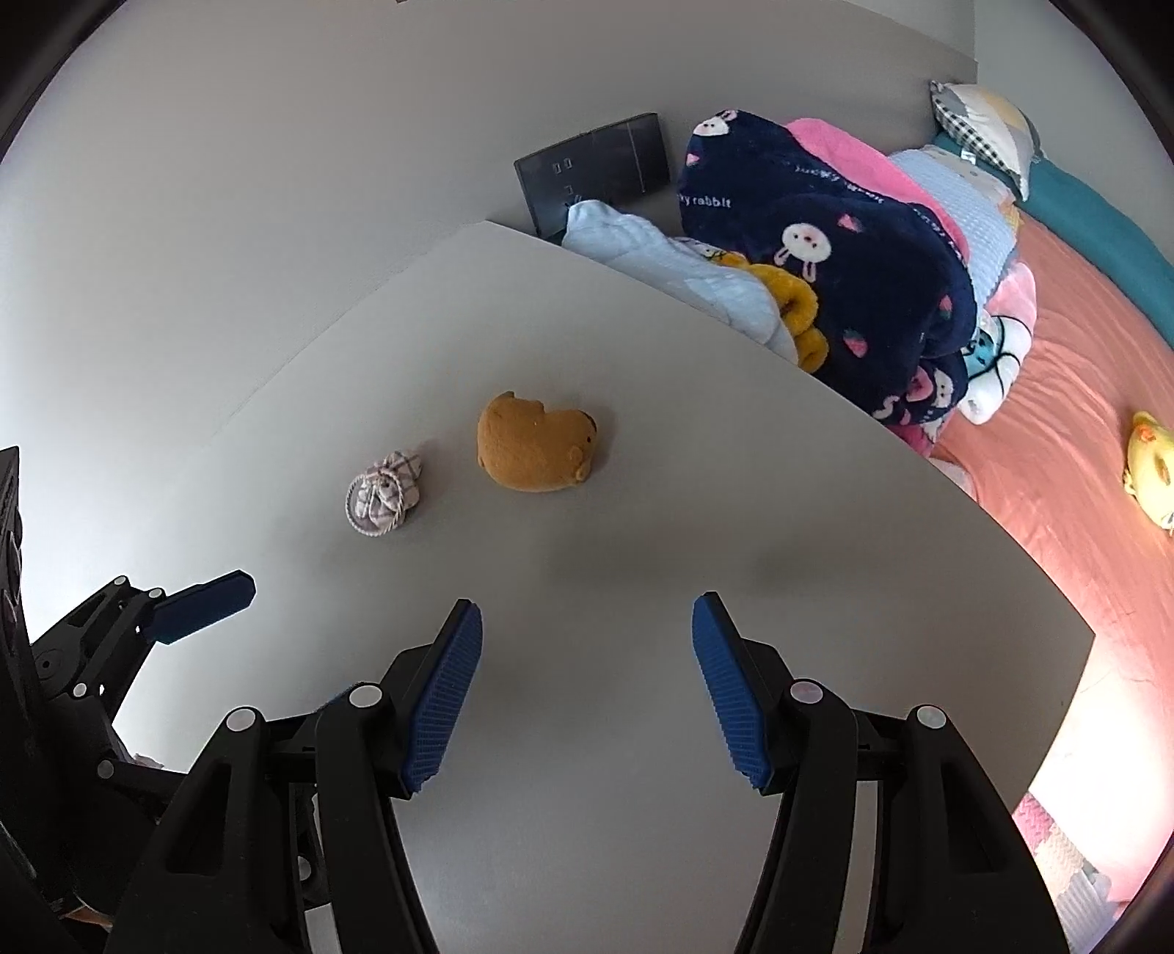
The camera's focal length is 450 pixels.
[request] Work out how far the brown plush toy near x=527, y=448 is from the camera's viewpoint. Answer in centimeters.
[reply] about 16.2 centimeters
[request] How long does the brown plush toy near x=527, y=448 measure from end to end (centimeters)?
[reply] about 4.5 centimeters
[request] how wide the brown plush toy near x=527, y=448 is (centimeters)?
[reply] about 3.2 centimeters
